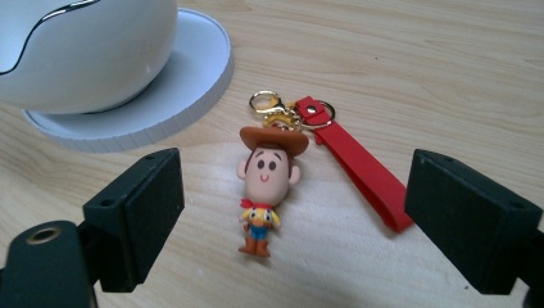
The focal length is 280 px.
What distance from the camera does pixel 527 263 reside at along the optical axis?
0.205 feet

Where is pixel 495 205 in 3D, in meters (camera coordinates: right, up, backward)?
(0.051, -0.012, -0.063)

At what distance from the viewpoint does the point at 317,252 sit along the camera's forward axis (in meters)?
0.146

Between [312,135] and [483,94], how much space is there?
0.132m

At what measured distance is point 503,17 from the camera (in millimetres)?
257

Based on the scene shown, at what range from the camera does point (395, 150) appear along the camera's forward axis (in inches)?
7.06

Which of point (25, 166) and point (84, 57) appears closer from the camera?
point (84, 57)

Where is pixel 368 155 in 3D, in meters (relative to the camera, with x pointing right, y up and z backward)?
(0.058, -0.001, -0.165)

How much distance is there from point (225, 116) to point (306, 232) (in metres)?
0.103

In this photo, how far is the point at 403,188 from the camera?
5.90 inches

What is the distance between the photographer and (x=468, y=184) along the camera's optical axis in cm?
7.1

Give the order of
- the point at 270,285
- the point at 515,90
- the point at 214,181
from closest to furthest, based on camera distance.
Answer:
the point at 270,285
the point at 214,181
the point at 515,90

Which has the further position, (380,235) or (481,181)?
(380,235)

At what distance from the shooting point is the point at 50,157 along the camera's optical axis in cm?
19.3

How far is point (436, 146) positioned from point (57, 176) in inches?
9.82

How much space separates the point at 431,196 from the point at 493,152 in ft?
0.424

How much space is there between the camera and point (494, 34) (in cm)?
24.4

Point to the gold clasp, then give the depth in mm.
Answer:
(272, 109), 203 mm

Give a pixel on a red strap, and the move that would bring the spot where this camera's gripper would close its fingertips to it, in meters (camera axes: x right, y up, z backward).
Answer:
(358, 164), offset (0.042, 0.000, -0.050)
